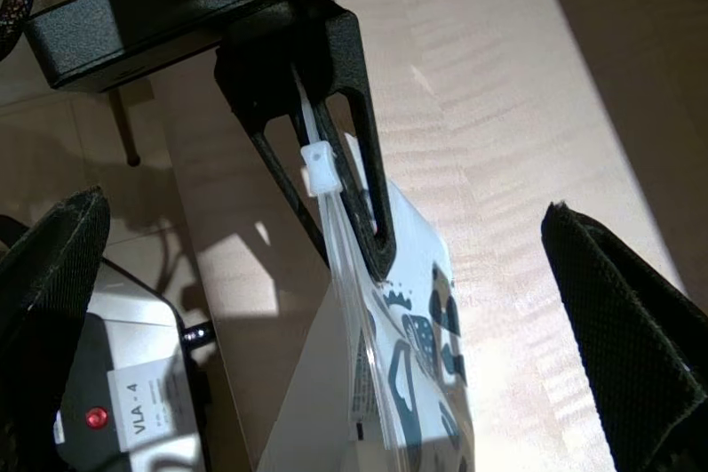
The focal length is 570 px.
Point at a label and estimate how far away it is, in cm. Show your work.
Location: (153, 405)
Endpoints: (113, 412), (190, 394)
Size in the image = sqrt((190 - 113)^2 + (412 - 394)^2) = 79 px
Actual size: about 10.0 cm
Distance = focal length * actual size / size in the image = 570 * 10.0 / 79 = 72.2 cm
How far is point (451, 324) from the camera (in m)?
0.202
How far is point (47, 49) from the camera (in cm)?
12.2
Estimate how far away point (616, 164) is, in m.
0.279
